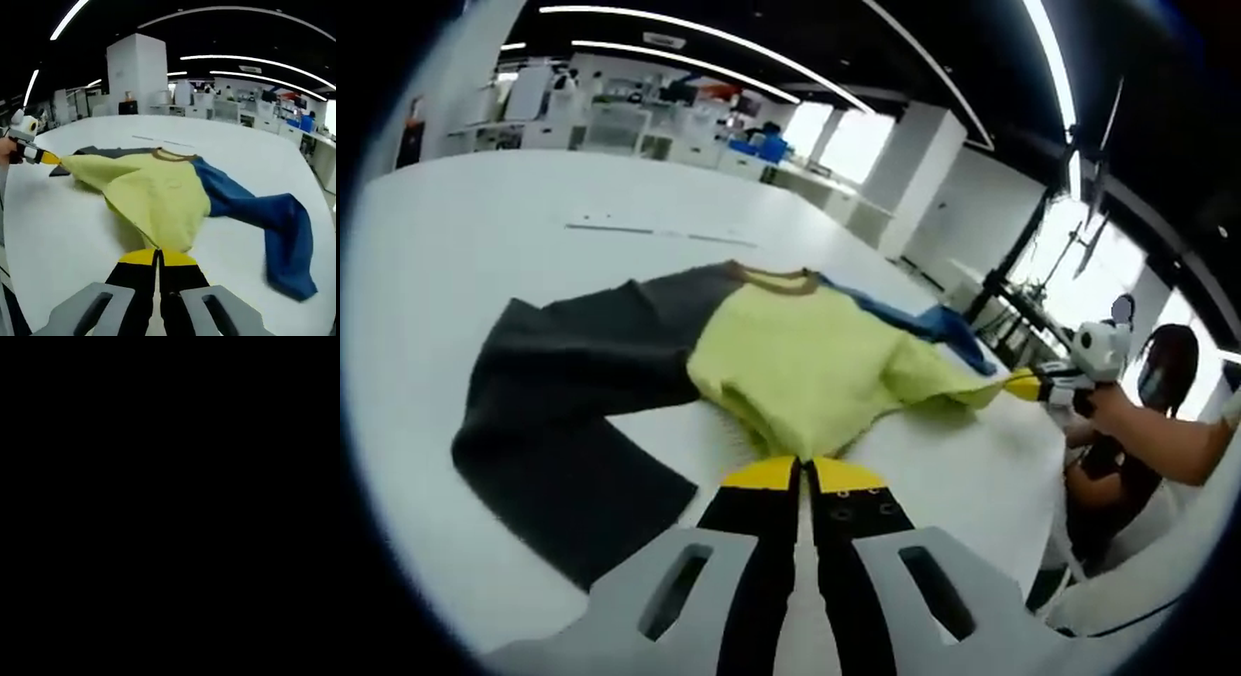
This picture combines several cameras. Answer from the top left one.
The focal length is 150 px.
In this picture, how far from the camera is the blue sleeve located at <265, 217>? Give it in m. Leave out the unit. 0.183
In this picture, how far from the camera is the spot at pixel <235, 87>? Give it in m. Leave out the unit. 4.967
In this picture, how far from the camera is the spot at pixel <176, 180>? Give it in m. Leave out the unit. 0.288
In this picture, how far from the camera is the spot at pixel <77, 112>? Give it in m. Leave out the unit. 4.915
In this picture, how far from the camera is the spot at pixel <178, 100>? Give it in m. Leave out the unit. 2.532
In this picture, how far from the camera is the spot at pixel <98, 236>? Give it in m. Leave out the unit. 0.165
